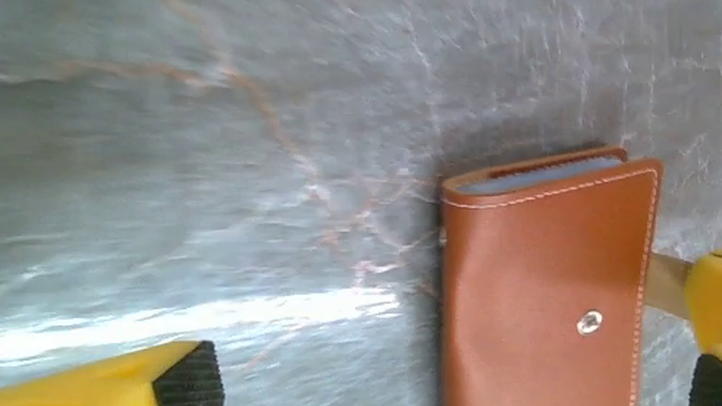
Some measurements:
Operator: Is the card holder at (548,235) over to the left of my hand?
Robot: nope
Operator: Is the metal snap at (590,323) down or up from the card holder at (548,235), going by the image?
Robot: down
Operator: In this image, should the gripper shift left or right to widen the gap between itself and the metal snap?
Robot: left
